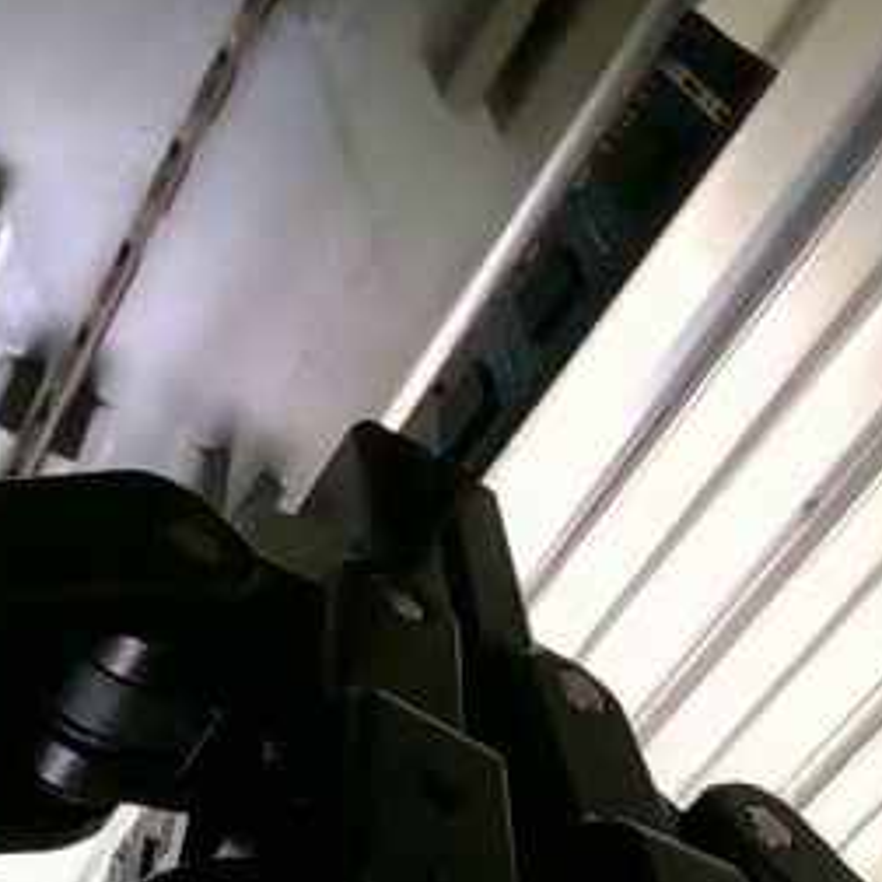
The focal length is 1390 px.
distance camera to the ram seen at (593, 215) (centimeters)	14
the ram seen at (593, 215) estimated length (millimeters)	51
